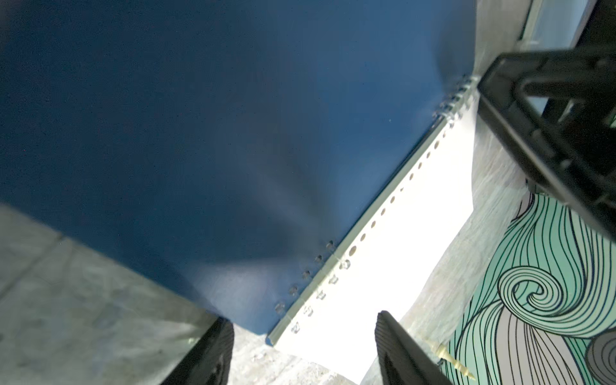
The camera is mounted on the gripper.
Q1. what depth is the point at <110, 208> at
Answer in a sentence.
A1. From the viewpoint of this photo, the point at <110, 208> is 2.4 inches away.

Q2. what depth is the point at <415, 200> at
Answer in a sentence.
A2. From the viewpoint of this photo, the point at <415, 200> is 6.3 inches away.

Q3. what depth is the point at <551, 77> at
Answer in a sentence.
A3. From the viewpoint of this photo, the point at <551, 77> is 3.5 inches away.

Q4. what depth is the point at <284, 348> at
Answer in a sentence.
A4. From the viewpoint of this photo, the point at <284, 348> is 4.8 inches away.

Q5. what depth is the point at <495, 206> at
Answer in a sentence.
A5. From the viewpoint of this photo, the point at <495, 206> is 13.7 inches away.

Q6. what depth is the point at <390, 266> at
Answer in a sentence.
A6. From the viewpoint of this photo, the point at <390, 266> is 6.8 inches away.

